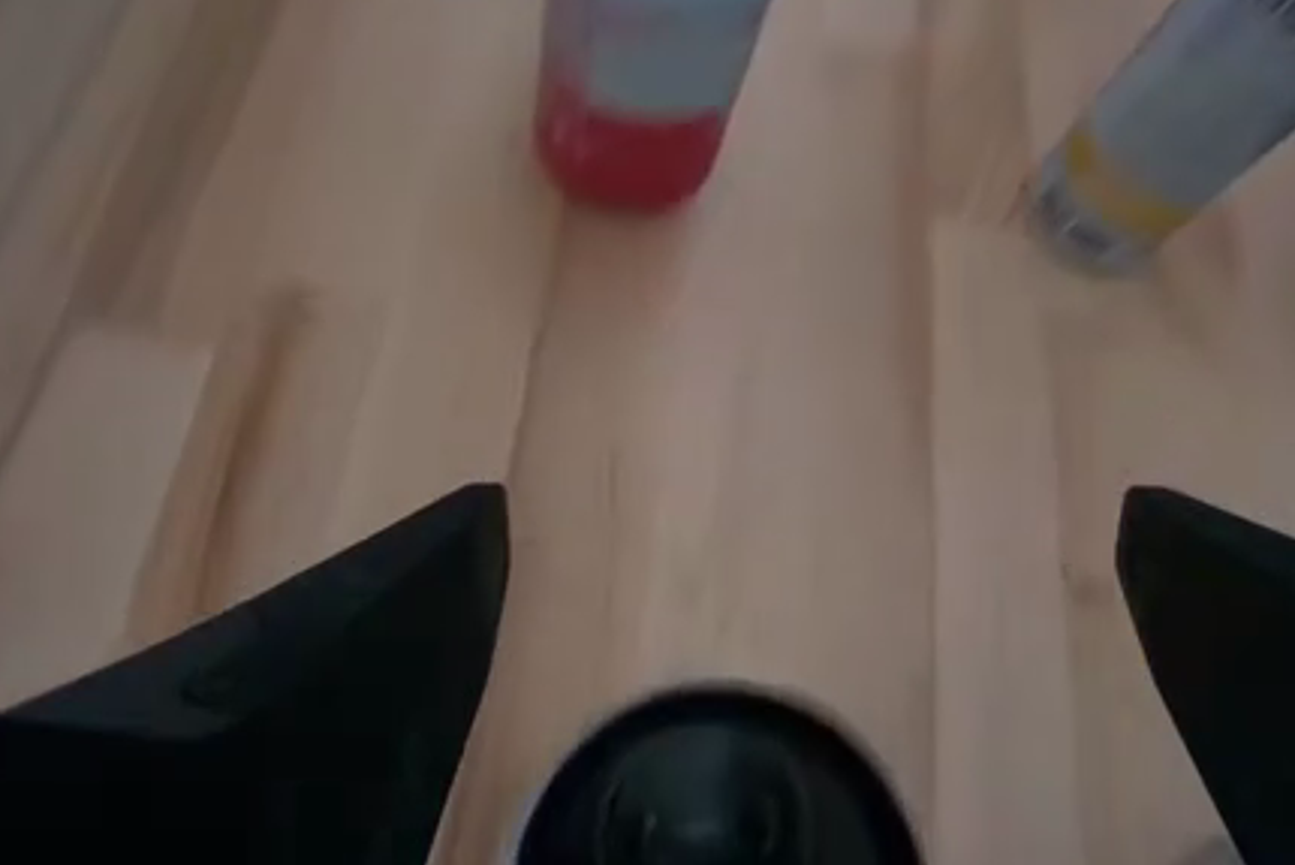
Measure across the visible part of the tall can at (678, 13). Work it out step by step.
Physical size ≈ 6.0 cm
Endpoints: (546, 0), (758, 21)
Apparent size = √((758 - 546)² + (21 - 0)²) = 213 px
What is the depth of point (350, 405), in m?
0.297
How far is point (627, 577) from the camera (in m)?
0.295
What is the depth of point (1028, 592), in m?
0.326
